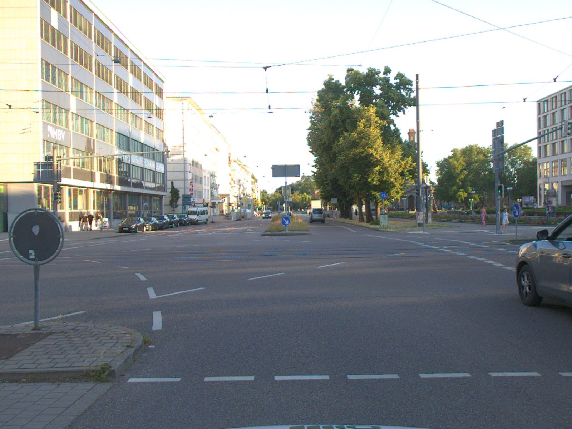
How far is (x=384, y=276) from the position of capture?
13.4 metres

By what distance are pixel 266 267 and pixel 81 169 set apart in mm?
47498

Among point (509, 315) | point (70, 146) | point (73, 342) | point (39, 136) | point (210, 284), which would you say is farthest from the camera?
point (70, 146)

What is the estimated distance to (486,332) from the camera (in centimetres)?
742

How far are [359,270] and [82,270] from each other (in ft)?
24.5

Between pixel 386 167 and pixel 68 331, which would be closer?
pixel 68 331

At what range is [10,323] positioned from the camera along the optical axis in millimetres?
8570

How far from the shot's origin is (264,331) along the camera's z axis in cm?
764

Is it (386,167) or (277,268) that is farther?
(386,167)

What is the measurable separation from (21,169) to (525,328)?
4833cm

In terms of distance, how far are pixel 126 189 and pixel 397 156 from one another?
35099mm

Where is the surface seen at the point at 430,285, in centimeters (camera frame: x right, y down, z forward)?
(297, 140, 1181)

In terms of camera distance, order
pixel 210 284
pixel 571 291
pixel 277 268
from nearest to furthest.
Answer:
pixel 571 291 → pixel 210 284 → pixel 277 268

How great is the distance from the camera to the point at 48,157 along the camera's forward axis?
41.7m

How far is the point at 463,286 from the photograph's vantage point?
37.9ft

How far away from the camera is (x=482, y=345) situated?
674 centimetres

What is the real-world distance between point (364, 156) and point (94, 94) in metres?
29.7

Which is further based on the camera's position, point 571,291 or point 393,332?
point 571,291

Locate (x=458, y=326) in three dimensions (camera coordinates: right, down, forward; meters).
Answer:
(2.36, 1.47, 7.86)

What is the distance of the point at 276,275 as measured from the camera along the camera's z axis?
1384 centimetres

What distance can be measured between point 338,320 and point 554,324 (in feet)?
9.85

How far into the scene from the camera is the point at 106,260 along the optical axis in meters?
19.4

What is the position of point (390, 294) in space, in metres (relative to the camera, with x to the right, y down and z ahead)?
(1.94, 1.42, 10.71)
